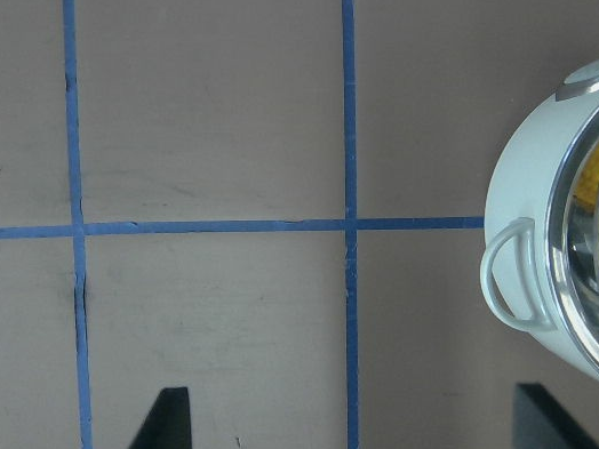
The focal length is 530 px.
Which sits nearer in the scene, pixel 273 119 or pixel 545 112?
pixel 545 112

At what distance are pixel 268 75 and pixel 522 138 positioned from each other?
212 mm

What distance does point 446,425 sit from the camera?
472 millimetres

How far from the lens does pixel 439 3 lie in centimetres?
43.8

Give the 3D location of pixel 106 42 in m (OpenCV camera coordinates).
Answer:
(-0.166, -0.157, 0.452)

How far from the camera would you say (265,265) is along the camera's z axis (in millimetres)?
465

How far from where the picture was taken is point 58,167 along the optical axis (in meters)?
0.464

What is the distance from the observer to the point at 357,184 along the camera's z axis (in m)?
0.455

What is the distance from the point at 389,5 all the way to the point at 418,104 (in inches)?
3.44

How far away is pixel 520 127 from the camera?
40.5 centimetres

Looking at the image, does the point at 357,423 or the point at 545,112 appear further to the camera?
the point at 357,423

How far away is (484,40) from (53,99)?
374mm

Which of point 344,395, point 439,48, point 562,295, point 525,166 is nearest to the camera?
point 562,295

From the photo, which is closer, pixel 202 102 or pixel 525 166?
pixel 525 166

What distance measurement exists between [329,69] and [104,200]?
8.93 inches

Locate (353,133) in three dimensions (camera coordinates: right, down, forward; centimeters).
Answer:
(4.7, -7.9, 45.1)

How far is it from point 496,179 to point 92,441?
1.374ft

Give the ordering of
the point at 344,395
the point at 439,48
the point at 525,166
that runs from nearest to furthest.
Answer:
1. the point at 525,166
2. the point at 439,48
3. the point at 344,395

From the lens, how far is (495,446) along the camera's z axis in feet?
1.547

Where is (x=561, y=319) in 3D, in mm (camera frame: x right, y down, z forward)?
(160, 58, 322)

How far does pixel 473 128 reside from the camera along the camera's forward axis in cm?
44.6

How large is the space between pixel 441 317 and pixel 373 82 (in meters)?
0.211

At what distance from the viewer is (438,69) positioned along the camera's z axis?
44.3cm
